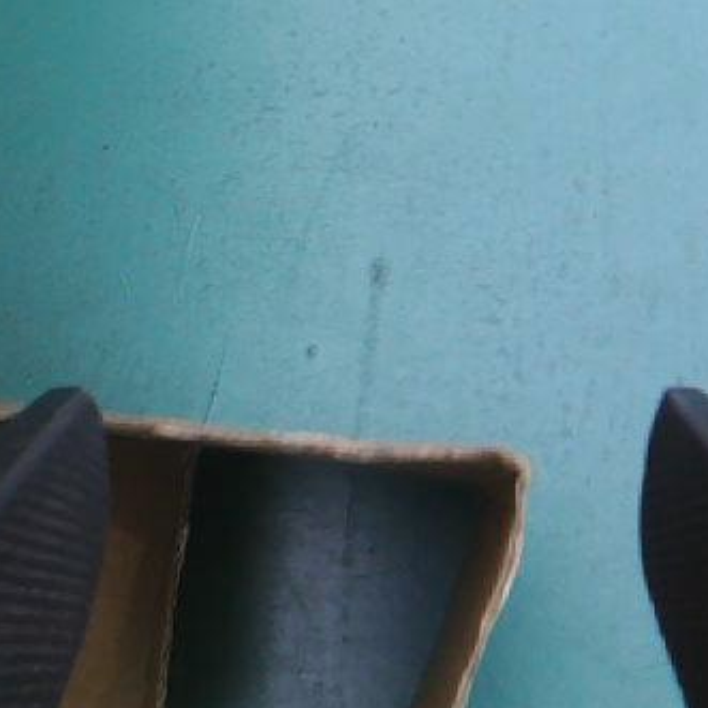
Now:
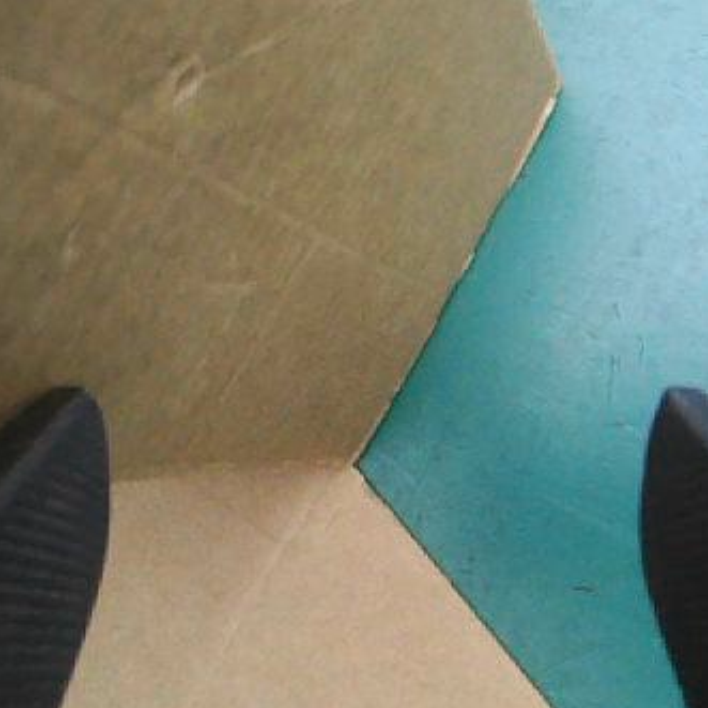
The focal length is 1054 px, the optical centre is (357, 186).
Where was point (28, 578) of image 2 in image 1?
on the gripper
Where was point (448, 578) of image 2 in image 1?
out of view
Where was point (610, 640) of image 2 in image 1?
out of view
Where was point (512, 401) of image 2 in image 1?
out of view
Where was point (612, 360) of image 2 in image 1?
out of view
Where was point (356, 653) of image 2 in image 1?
out of view
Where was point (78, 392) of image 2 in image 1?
on the gripper
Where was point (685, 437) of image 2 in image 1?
on the gripper
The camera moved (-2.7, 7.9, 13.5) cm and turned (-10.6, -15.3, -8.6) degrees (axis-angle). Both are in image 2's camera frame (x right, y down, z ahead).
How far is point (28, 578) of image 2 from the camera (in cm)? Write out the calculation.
In image 1: it moves with the camera, so can't triangulate
Depth by eye ≈ 9.8 cm
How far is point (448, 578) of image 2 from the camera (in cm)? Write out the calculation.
In image 1: out of view, so can't triangulate
Depth by eye ≈ 23.2 cm
